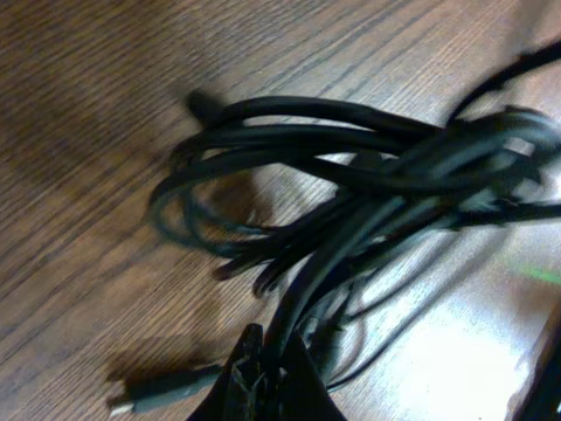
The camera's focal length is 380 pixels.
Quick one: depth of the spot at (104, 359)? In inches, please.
5.0
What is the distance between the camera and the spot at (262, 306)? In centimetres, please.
15.8
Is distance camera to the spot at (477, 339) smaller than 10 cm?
No
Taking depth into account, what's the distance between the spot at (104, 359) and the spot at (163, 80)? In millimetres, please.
95
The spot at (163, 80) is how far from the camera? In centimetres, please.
12.6
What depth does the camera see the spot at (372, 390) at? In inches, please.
8.1
